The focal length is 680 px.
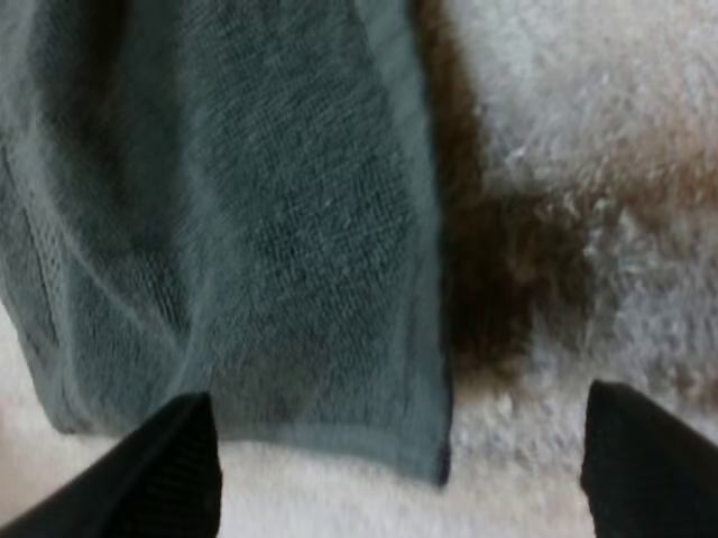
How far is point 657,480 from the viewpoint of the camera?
0.280 feet

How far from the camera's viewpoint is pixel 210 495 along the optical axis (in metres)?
0.106

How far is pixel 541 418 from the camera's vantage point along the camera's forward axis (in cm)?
15.4

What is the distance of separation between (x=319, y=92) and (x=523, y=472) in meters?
0.103

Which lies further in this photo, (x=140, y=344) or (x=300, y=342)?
(x=140, y=344)

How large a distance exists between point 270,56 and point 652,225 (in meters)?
0.101

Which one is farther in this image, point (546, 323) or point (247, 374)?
point (247, 374)

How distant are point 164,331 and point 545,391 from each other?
139 mm

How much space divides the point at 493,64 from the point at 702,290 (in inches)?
2.35

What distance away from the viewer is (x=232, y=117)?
18.9 centimetres

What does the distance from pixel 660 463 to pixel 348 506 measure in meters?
0.142

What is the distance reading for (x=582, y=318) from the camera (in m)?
0.141

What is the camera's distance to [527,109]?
0.450ft

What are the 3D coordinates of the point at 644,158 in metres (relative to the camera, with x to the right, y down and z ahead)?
(0.050, -0.022, 0.125)

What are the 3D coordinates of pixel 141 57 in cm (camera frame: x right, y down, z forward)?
(-6.8, -6.7, 20.9)

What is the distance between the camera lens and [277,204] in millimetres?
187

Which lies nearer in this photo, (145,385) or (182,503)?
(182,503)

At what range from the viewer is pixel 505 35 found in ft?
0.447

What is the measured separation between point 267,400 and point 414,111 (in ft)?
0.341

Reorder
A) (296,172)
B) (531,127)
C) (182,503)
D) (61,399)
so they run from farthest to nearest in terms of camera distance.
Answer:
(61,399) → (296,172) → (531,127) → (182,503)

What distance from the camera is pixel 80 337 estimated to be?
0.924ft

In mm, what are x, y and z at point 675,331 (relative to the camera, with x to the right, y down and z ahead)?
(58, 10, 129)

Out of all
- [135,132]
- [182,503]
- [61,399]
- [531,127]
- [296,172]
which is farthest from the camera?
[61,399]
